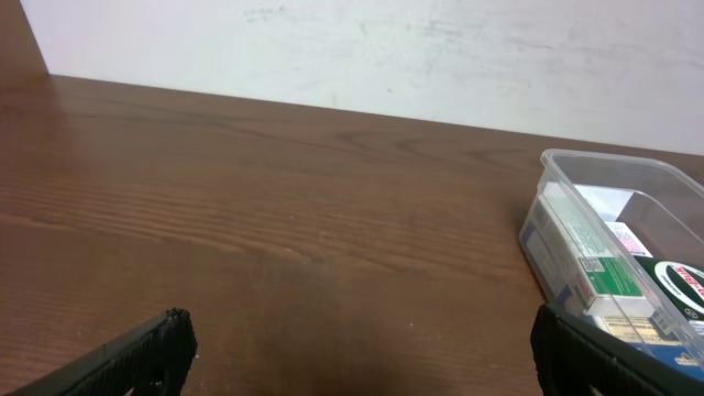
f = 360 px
The distance between the lens and the pale wall at pixel column 384, row 44 is 548 millimeters.
Along the camera's viewing axis, the spot at column 204, row 105 is 576 millimeters out.
From the viewpoint of this photo, the spot at column 173, row 26 is 556 millimeters away.
Of the spot at column 383, row 95 and the spot at column 475, row 204, the one with the larger depth is the spot at column 383, row 95.
The camera sees the spot at column 106, row 177 at a depth of 401 millimeters.
